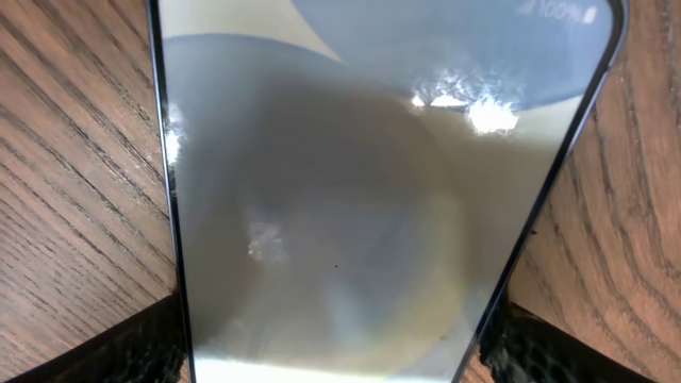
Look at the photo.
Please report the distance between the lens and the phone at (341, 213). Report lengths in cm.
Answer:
Maybe 7.8 centimetres.
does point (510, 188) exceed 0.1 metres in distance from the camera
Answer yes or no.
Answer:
No.
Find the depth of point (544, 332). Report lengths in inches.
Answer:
I'd estimate 2.9 inches.
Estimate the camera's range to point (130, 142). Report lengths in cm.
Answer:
Roughly 7.3 centimetres from the viewpoint.
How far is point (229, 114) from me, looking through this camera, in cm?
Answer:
Estimated at 6.9 centimetres.
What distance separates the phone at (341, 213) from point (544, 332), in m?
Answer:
Estimated: 0.050 metres.
